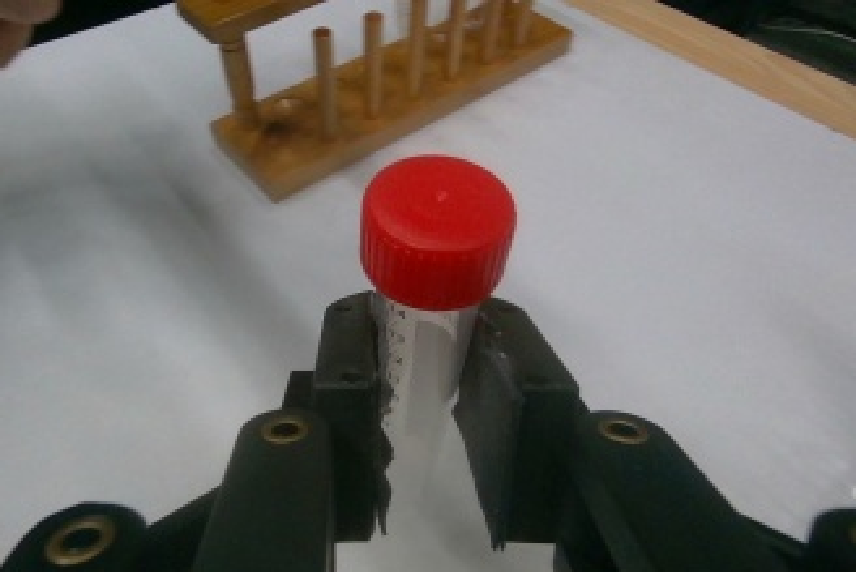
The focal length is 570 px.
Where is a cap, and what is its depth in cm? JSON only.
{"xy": [437, 202], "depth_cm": 6.5}
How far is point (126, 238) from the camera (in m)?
0.29
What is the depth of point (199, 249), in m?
0.28
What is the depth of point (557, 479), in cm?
7.8
